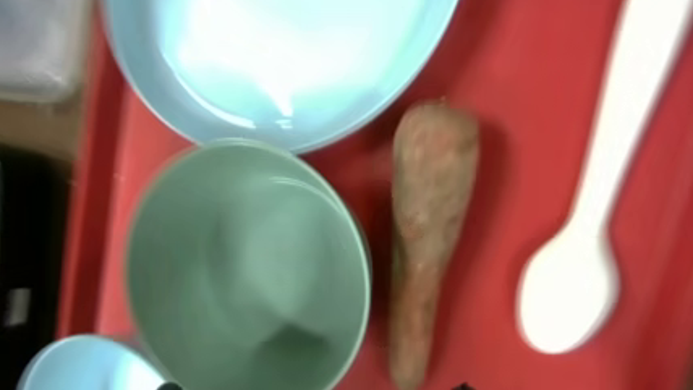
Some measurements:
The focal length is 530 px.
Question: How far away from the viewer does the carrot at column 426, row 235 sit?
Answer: 21.3 centimeters

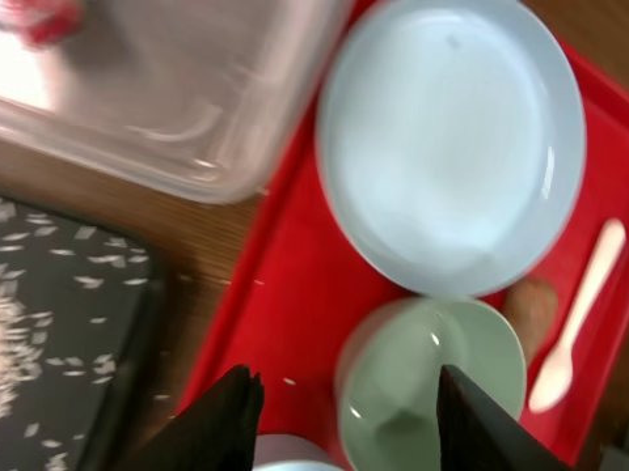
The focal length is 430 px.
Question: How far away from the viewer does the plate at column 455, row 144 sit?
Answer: 26.6 centimeters

